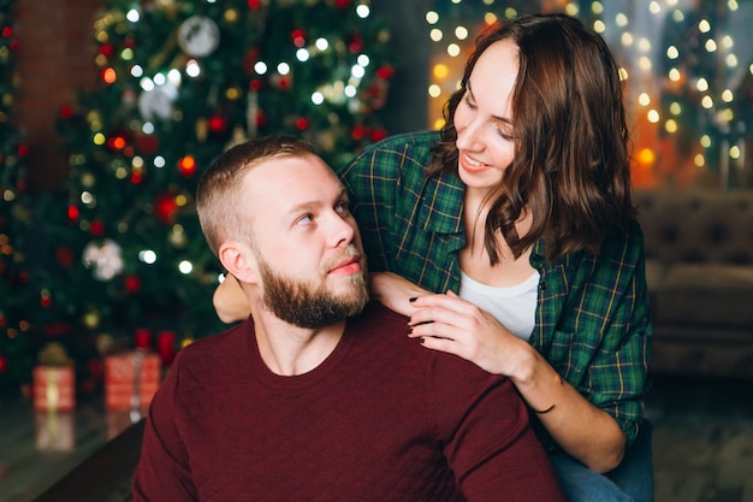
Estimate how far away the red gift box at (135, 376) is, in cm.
432.0
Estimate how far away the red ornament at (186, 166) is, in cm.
421.9
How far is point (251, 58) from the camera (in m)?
4.336
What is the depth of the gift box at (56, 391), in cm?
426.2
